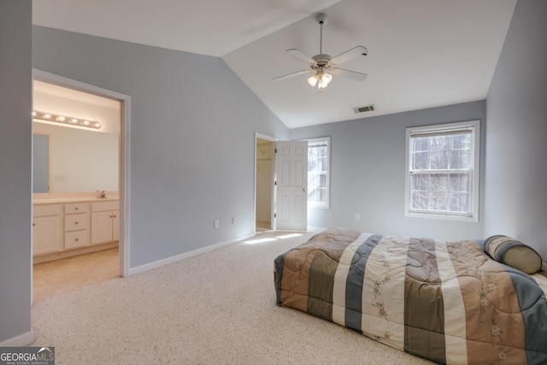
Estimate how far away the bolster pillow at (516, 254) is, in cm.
164.6
